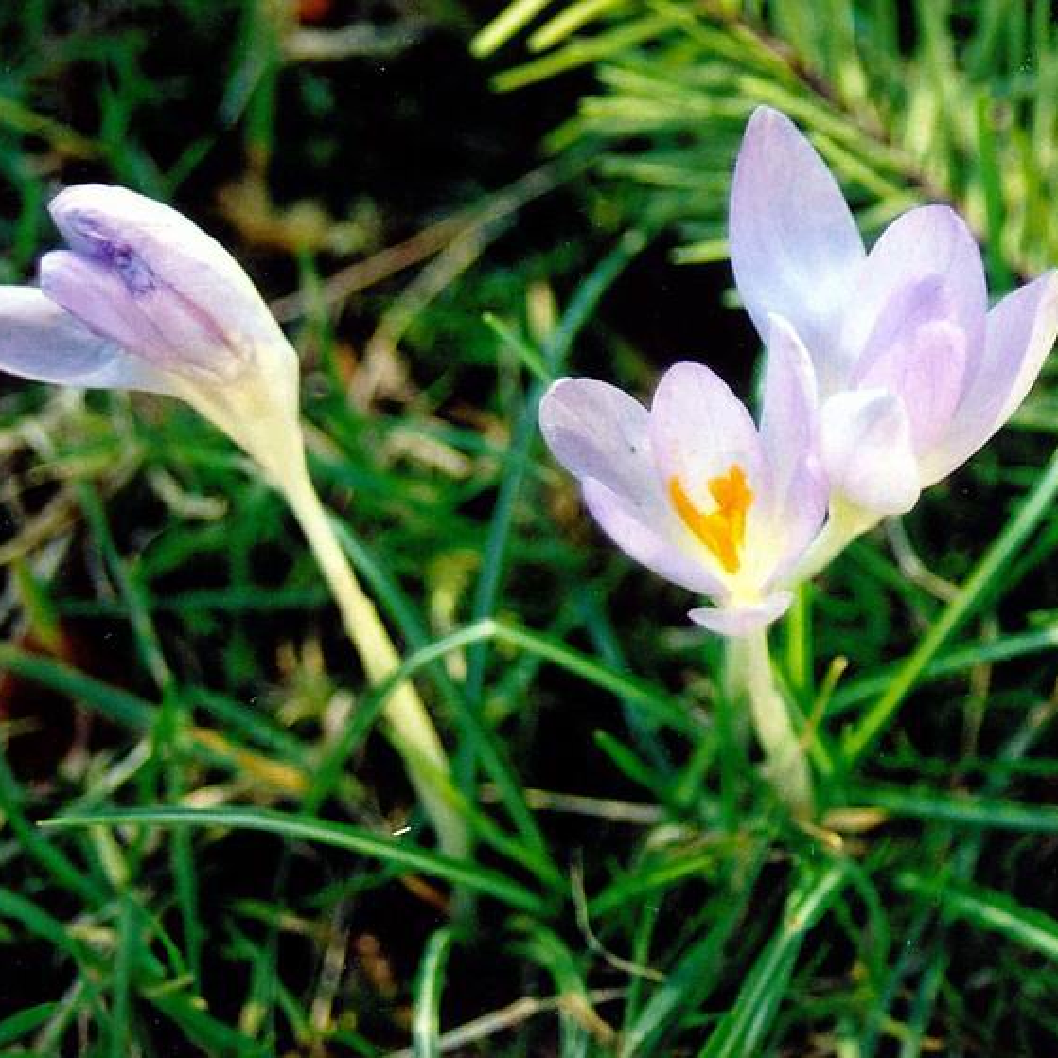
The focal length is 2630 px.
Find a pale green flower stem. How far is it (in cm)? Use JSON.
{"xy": [360, 617], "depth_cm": 29.7}
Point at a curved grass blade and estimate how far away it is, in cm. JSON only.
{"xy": [320, 835], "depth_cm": 28.6}
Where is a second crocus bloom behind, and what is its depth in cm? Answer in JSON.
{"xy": [881, 326], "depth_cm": 24.8}
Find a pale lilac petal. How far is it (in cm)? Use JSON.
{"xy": [16, 334], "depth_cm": 26.6}
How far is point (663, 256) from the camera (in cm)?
38.7
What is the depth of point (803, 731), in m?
0.293
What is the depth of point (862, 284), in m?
0.254
